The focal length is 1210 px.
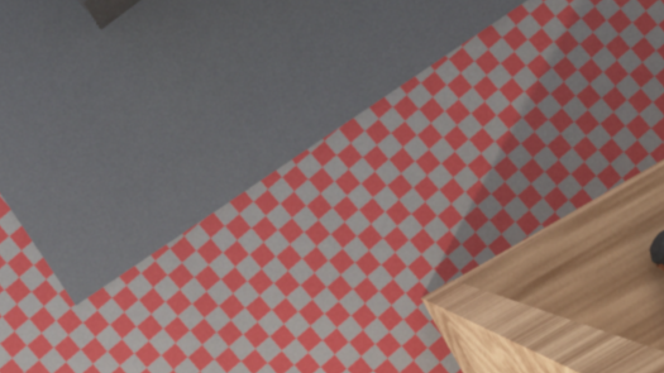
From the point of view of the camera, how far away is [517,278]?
52.4 cm

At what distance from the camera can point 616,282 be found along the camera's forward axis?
1.734 ft

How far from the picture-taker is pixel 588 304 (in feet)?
1.730

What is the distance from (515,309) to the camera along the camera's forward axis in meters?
0.418

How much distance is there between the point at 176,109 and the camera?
0.524 m

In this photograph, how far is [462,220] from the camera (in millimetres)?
538

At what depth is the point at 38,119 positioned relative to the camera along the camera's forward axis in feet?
1.700

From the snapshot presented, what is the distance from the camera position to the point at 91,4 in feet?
1.508
